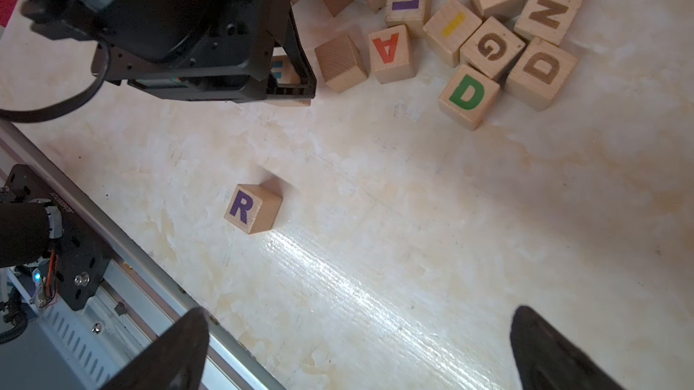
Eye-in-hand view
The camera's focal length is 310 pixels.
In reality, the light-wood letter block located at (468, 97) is 0.031 meters wide.
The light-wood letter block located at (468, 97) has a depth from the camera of 0.210 meters.
